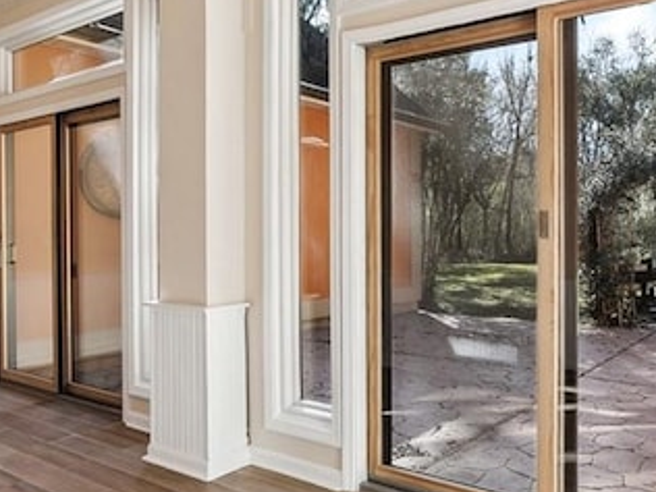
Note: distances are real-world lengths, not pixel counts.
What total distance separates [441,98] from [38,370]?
4.05 m

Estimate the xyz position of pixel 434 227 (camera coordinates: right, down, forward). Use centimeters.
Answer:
(50, -9, 286)

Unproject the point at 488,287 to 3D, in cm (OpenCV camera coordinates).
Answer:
(71, 18, 271)

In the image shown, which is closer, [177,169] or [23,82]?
[177,169]

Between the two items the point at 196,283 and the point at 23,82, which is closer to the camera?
the point at 196,283

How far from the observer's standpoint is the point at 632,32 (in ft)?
7.15

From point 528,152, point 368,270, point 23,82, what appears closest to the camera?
point 528,152

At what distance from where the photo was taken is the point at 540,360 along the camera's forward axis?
247 centimetres

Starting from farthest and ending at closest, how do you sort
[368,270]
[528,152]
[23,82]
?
[23,82], [368,270], [528,152]

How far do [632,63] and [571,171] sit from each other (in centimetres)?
46

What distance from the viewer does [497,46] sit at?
102 inches

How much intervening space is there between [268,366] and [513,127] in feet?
5.78

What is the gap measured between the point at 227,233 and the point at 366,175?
853 mm

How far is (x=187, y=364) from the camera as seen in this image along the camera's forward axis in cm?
341

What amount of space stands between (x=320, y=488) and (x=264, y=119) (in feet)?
6.10

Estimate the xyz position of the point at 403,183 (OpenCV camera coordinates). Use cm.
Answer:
(37, -30, 296)

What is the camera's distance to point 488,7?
97.8 inches

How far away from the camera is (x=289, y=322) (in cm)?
338

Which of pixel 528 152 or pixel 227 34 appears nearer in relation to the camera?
pixel 528 152

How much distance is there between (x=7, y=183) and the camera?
222 inches

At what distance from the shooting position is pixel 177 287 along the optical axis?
349 cm

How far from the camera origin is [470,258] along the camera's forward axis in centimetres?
274

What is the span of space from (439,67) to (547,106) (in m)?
0.61
